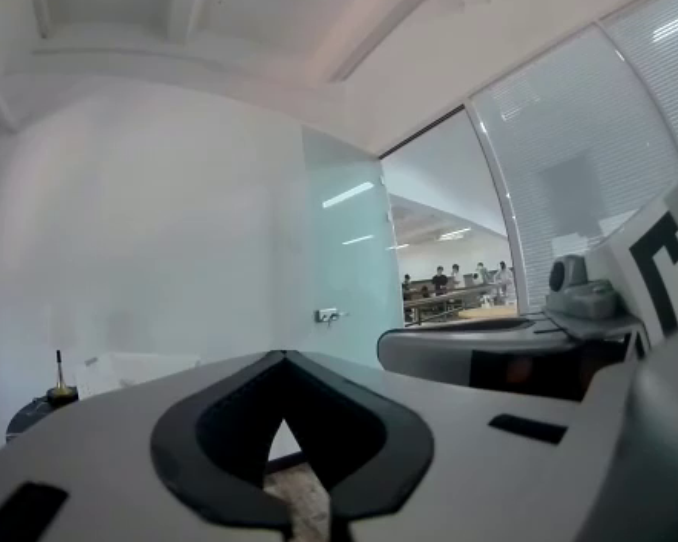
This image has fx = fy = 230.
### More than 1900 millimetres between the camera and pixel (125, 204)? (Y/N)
N

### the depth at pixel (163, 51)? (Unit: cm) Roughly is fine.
Approx. 100 centimetres

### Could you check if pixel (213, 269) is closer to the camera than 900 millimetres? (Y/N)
N

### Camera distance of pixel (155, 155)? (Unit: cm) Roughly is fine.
Approx. 94 centimetres

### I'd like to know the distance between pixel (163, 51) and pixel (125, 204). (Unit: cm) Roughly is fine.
Approx. 149 centimetres

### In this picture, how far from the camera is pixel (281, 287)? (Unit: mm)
Approx. 1397 millimetres

